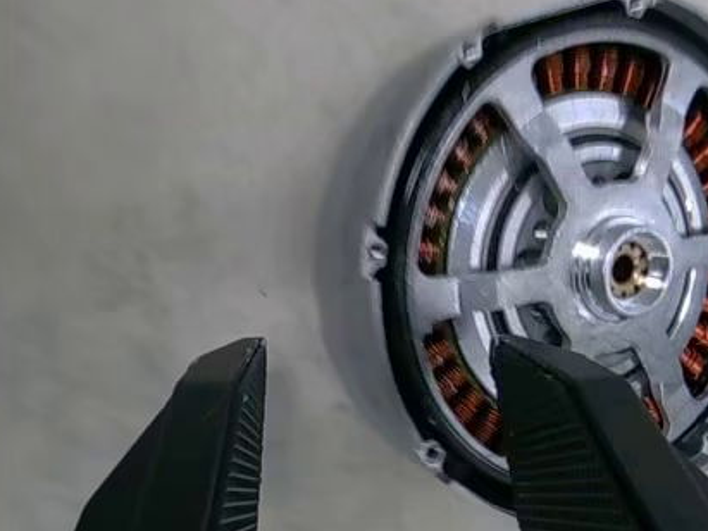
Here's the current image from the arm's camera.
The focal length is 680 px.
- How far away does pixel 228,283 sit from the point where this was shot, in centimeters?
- Roughly 12.0 centimeters.
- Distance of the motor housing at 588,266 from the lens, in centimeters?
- About 12.0 centimeters from the camera.
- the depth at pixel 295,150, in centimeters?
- Roughly 12.3 centimeters.
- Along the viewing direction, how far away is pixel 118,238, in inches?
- Approximately 4.4 inches.
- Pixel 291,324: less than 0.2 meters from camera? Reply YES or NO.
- YES.
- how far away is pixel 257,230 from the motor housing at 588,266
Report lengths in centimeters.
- Approximately 5.8 centimeters.
